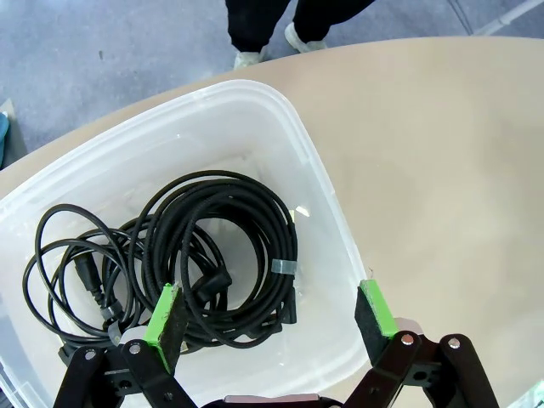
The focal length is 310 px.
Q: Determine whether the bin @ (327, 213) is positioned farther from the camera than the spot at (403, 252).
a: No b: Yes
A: a
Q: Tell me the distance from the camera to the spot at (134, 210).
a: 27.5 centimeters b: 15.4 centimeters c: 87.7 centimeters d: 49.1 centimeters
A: a
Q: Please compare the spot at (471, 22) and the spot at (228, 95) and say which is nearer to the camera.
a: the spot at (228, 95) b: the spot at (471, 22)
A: a
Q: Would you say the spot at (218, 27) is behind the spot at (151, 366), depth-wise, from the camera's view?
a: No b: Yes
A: b
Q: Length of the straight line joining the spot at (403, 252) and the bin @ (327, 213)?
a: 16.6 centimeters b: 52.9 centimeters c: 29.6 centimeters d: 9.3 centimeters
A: a
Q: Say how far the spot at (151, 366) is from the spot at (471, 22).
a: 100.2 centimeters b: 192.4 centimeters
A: b
